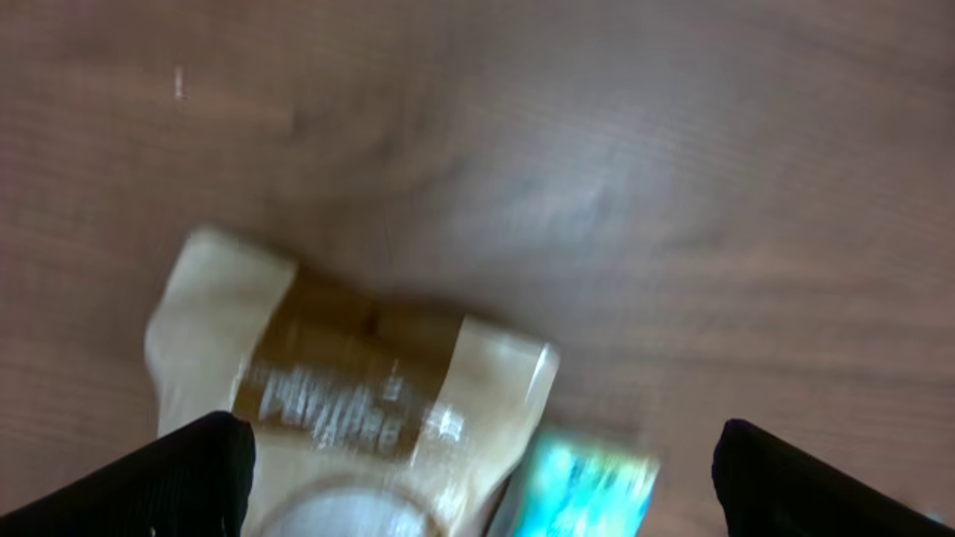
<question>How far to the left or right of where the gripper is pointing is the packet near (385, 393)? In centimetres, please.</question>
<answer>Left by 3.5cm</answer>
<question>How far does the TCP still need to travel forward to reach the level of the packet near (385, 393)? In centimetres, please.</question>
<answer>7.5cm</answer>
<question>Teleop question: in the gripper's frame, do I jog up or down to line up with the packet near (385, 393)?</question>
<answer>Down</answer>
